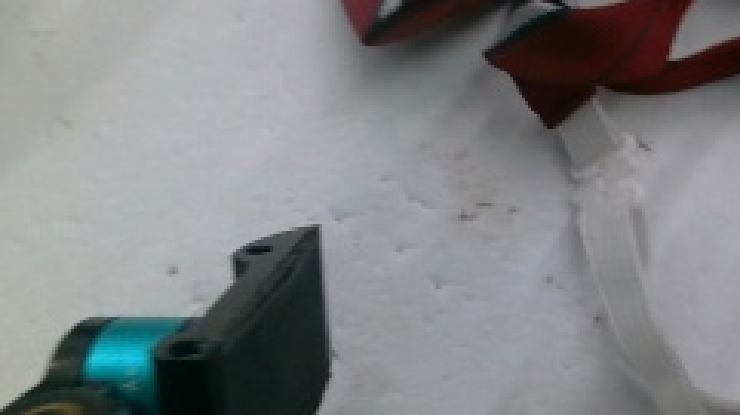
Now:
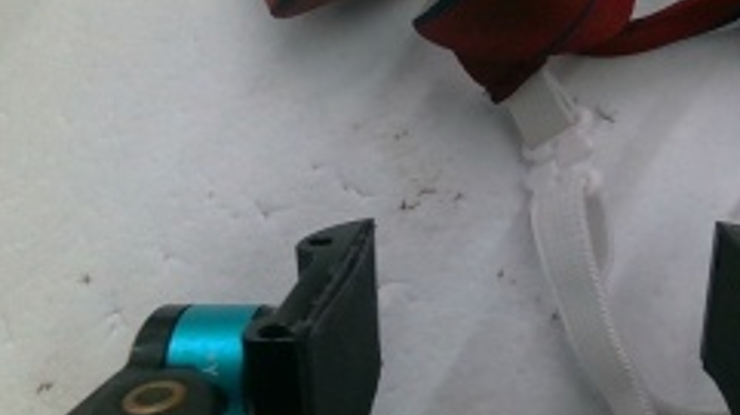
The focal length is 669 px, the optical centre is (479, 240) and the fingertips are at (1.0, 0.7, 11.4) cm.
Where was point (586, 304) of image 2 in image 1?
[634, 304]
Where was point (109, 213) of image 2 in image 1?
[196, 213]
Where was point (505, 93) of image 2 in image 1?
[556, 120]
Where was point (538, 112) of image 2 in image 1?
[587, 136]
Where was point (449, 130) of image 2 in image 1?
[505, 152]
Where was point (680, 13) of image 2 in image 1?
[711, 57]
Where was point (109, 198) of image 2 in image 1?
[197, 200]
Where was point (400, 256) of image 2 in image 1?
[458, 260]
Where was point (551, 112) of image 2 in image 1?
[599, 136]
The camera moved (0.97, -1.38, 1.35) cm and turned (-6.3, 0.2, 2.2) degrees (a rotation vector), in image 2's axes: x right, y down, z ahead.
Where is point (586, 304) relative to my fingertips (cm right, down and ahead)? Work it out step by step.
Match in image 1: (634, 304)
Lens distortion: small
Corrected for the turn = (634, 304) rotated by (6.3, -0.2, -2.2) degrees = (632, 224)
Disparity in y = 224 - 304 = -80 px
Pixels from centre = 224 - 240 = -16 px
Depth = (focal length * move down - pixels from centre * move ahead) / disparity = (669 * (-1.38) - (-16) * 1.35) / (-80) = (-923.22 - (-21.6)) / (-80) = -901.62 / (-80) = 11.3 cm
Right of the camera = (x - centre x) * depth / focal length = (586 - 479) * 11.3 / 669 = 1.8 cm
Down from the camera = (y - centre y) * depth / focal length = (304 - 240) * 11.3 / 669 = 1.1 cm
From the fingertips = (right, down, depth) - fingertips = (1.8, 1.1, 11.3) - (1.0, 0.7, 11.4) = (0.8, 0.4, -0.1) cm
Between the fingers? yes
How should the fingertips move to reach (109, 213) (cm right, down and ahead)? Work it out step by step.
Match in image 1: (196, 213)
Lens distortion: small
Corrected for the turn = (196, 213) rotated by (6.3, -0.2, -2.2) degrees = (188, 150)
Disparity in x = 188 - 109 = 79 px
Pixels from centre = 188 - 479 = -291 px
Depth = (focal length * move right - pixels from centre * move ahead) / disparity = (669 * 0.97 - (-291) * 1.35) / 79 = (648.93 - (-392.85)) / 79 = 1041.78 / 79 = 13.2 cm
Right of the camera = (x - centre x) * depth / focal length = (109 - 479) * 13.2 / 669 = -7.3 cm
Down from the camera = (y - centre y) * depth / focal length = (213 - 240) * 13.2 / 669 = -0.5 cm
From the fingertips = (right, down, depth) - fingertips = (-7.3, -0.5, 13.2) - (1.0, 0.7, 11.4) = (-8.3, -1.2, 1.8) cm
Between the fingers? no
